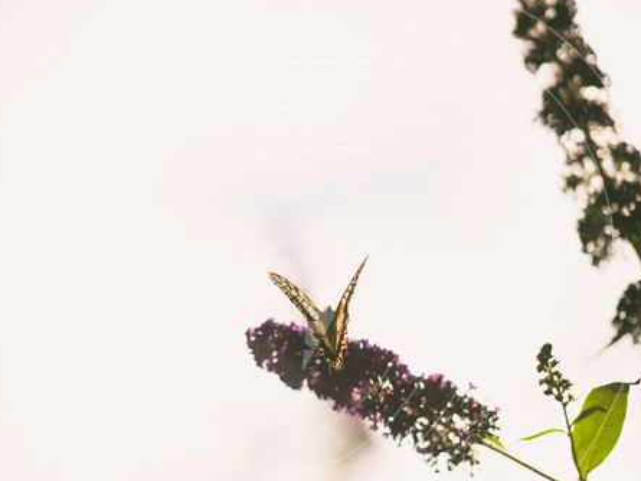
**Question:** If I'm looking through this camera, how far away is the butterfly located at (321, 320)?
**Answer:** I'd estimate 61.6 cm.

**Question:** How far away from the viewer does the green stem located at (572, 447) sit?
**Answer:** The camera is 57.6 cm from the green stem located at (572, 447).

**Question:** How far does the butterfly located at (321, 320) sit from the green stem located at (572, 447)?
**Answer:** About 14.4 cm apart.

